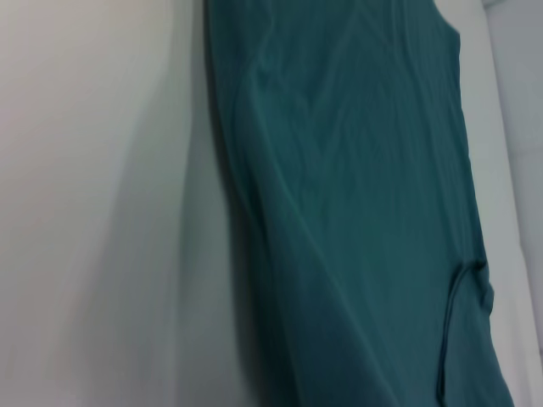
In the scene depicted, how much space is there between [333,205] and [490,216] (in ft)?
1.64

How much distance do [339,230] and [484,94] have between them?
0.69 metres

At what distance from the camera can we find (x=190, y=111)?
0.24 metres

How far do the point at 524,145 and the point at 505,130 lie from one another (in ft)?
0.17

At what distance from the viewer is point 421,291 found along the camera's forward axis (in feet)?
1.43

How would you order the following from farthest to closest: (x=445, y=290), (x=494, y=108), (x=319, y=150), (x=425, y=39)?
(x=494, y=108)
(x=425, y=39)
(x=445, y=290)
(x=319, y=150)

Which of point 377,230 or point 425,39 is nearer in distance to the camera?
point 377,230

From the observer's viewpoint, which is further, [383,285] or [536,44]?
[536,44]

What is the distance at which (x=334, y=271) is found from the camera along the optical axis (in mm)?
315

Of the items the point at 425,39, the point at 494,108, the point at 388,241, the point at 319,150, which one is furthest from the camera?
the point at 494,108

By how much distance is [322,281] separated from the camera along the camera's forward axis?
28.0cm

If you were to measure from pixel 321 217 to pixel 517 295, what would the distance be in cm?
59.9

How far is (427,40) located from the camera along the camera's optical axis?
0.63 meters

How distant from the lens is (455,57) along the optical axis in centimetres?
71.1

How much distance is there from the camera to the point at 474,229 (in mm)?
597

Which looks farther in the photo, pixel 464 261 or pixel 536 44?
pixel 536 44

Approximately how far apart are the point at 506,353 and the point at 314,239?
1.552 ft

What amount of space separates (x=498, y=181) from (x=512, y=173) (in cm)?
14.7

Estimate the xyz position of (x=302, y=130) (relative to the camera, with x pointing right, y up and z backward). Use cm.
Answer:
(2.3, 4.8, -32.0)

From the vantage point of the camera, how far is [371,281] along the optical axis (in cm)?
35.9

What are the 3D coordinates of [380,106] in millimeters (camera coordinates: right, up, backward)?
(99, 87, -447)

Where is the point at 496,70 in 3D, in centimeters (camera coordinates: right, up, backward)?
(47.0, 27.8, -106.3)

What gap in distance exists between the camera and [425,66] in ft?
1.96
